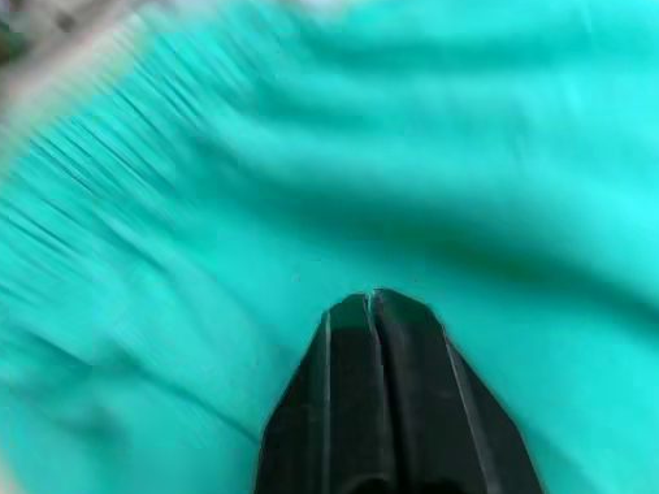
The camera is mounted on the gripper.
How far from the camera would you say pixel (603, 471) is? 0.074 metres
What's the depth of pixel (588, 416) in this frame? 0.078 metres
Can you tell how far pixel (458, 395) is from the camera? 0.064 metres
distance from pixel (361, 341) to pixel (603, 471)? 0.042 metres
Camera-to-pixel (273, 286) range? 0.112 metres
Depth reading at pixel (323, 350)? 0.071 metres
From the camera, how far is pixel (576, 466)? 0.075 metres
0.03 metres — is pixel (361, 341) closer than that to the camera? No
